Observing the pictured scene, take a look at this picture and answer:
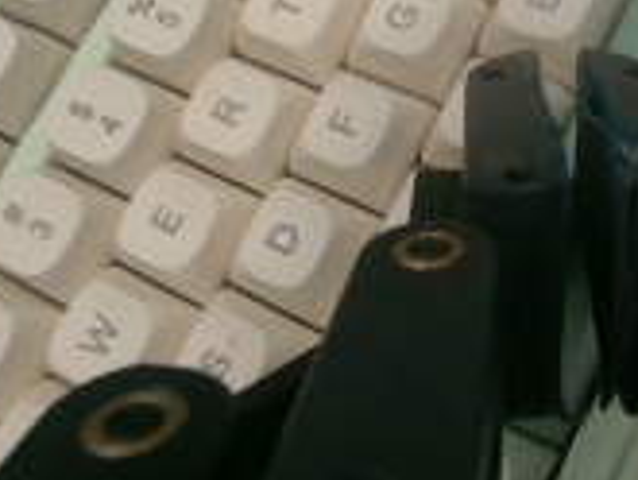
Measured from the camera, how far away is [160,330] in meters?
0.130

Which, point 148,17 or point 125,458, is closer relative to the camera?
point 125,458

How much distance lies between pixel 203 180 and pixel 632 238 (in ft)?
0.236

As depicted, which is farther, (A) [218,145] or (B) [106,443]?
(A) [218,145]

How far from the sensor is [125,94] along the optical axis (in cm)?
13.8

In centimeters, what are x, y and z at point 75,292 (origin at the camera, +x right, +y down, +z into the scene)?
(-3.5, 0.7, 13.9)

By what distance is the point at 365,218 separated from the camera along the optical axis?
0.404 feet

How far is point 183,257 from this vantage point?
0.130 meters

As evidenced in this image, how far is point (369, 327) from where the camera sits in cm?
6.9

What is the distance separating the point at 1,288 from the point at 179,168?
3.2 centimetres

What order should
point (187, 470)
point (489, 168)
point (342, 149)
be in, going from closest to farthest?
1. point (187, 470)
2. point (489, 168)
3. point (342, 149)

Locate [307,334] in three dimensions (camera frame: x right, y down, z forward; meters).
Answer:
(-0.001, 0.013, 0.122)

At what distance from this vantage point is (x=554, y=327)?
0.271ft

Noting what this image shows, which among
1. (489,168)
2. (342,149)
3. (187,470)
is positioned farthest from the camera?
(342,149)

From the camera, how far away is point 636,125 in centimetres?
8.5

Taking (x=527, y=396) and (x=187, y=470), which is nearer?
(x=187, y=470)

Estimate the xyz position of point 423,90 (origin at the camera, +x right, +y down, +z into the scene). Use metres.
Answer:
(0.016, -0.022, 0.124)

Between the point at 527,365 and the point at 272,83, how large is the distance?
65 mm

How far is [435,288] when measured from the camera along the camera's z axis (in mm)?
73

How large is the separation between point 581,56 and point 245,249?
0.055m

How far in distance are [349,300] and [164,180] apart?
0.067 metres

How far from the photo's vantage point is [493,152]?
0.085 metres

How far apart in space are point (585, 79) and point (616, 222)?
24 millimetres
